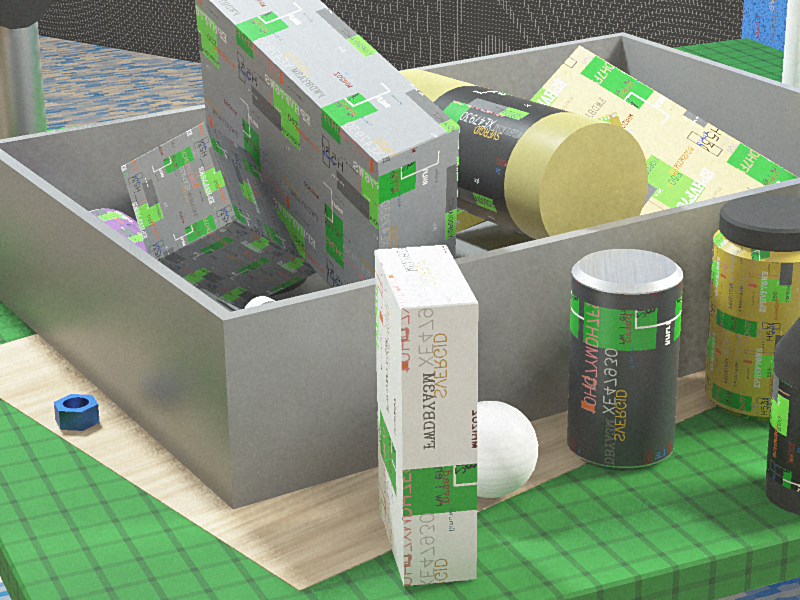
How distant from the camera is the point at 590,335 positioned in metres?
1.06

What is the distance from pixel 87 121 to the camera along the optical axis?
4020mm

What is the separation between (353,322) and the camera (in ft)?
3.45

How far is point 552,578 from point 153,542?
22.6 centimetres

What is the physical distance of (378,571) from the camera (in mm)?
985

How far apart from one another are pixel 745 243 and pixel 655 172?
257 mm

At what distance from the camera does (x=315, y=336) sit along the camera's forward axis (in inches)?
41.00

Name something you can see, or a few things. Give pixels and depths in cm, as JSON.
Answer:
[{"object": "bottle", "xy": [537, 161], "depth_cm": 115.0}, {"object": "nut", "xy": [76, 412], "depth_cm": 114.3}]

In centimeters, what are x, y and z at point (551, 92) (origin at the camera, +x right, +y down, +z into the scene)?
(11.7, -16.0, 138.6)

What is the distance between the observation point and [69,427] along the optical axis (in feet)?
3.77

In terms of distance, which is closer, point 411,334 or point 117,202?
point 411,334

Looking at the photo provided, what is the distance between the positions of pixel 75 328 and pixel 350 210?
221mm

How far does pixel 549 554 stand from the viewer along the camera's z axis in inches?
39.36

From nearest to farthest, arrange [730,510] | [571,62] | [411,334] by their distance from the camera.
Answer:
[411,334], [730,510], [571,62]

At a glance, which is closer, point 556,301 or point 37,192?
point 556,301

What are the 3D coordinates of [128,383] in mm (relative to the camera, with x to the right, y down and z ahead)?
(-175, 54, 1155)

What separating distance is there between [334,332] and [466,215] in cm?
40.6

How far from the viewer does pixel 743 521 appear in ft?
3.38
